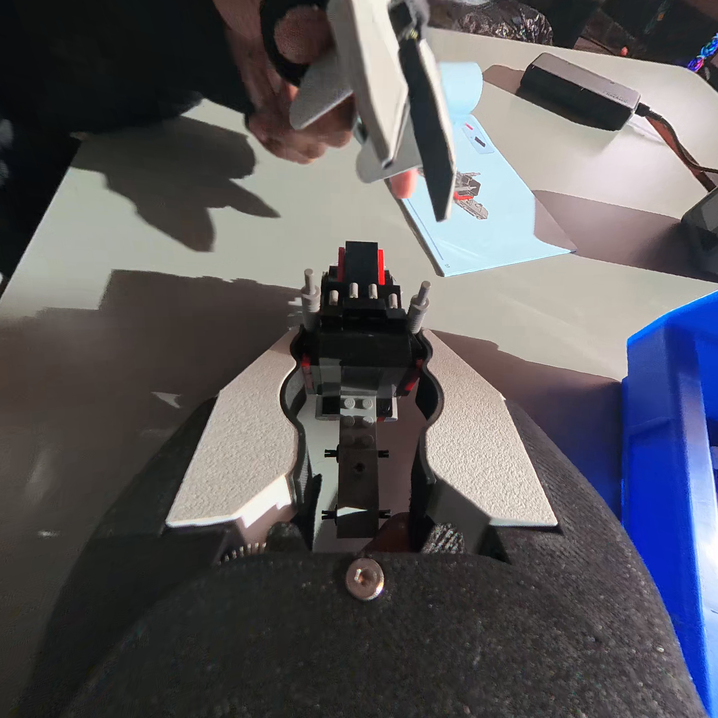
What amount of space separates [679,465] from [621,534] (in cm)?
10.4

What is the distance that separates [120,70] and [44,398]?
0.226 meters

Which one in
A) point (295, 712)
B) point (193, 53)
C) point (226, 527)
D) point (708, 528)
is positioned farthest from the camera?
point (193, 53)

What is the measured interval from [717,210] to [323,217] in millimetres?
324

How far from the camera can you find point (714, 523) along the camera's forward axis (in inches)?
4.55

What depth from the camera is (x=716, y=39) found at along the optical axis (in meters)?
2.429

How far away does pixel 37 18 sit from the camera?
19.4 centimetres

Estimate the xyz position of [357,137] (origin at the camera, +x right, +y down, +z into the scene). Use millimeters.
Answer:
(-1, -190, 273)

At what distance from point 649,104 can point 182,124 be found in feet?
1.834

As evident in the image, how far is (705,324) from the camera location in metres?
0.156

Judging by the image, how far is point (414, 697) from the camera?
3.9cm

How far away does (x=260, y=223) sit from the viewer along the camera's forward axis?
228 mm

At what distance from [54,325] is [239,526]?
7.41 inches

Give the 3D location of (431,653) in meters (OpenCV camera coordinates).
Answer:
(0.010, 0.040, 0.043)

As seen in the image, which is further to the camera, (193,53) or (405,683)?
(193,53)

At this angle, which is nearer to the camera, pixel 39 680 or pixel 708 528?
pixel 39 680

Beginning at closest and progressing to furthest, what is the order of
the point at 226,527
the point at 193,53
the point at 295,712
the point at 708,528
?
the point at 295,712 → the point at 226,527 → the point at 708,528 → the point at 193,53

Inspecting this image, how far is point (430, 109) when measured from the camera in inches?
6.53

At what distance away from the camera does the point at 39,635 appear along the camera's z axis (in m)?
0.120

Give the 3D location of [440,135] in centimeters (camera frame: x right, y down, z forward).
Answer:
(4.3, -11.6, 16.4)

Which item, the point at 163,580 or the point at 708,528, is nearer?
the point at 163,580

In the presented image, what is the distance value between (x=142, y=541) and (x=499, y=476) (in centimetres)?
7.3

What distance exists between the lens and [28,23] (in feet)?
0.639
